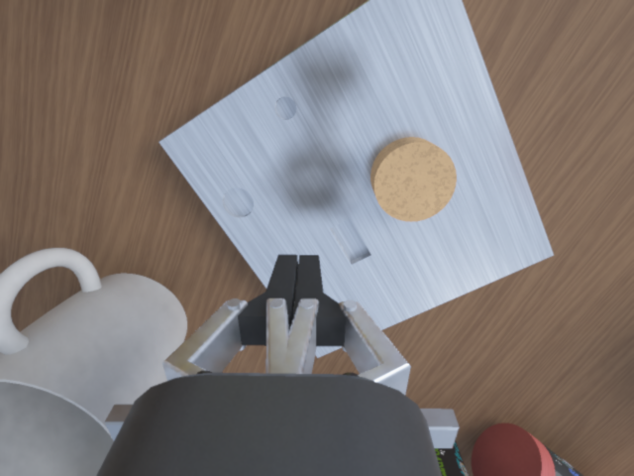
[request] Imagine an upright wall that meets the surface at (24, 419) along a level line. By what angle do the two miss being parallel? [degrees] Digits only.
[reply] 2
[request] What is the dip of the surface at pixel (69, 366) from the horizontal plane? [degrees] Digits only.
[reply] 89
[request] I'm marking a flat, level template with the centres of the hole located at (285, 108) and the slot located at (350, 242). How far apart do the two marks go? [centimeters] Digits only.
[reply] 8.2
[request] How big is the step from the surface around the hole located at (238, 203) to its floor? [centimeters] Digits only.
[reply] 0.3
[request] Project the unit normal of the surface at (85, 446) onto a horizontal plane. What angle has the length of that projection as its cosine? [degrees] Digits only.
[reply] 2
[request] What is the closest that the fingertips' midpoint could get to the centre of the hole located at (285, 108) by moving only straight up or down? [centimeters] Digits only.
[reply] 6.6
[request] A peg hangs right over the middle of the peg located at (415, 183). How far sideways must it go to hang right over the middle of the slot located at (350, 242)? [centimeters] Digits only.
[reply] 4.9
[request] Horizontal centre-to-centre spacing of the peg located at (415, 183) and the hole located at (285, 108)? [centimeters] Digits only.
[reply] 7.3
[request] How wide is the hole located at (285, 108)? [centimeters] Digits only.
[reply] 1.1
